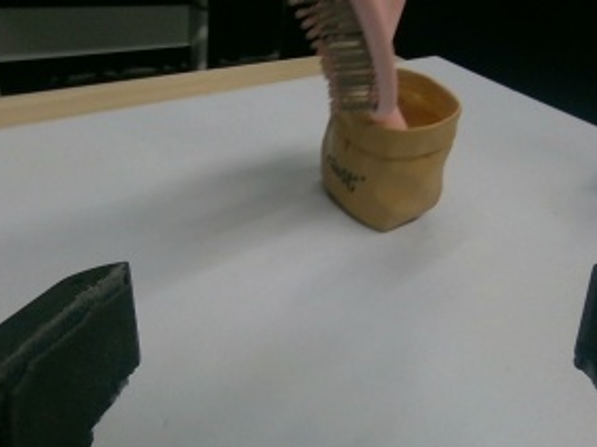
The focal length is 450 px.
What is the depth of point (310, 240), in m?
0.28
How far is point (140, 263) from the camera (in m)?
0.24
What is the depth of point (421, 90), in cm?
30.1
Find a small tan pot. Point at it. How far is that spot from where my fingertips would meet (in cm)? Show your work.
Where the fingertips would meet: pixel (354, 279), depth ≈ 11.4 cm
Small tan pot: pixel (381, 161), depth ≈ 26.7 cm
Ahead = object depth − fingertip depth = 26.7 − 11.4 = 15.3 cm
Right of the fingertips ≈ 2.9 cm
Down from the fingertips ≈ -6.0 cm
Total distance = √(ahead² + right² + down²) = √(15.3² + 2.9² + (-6.0)²) = 16.7 cm
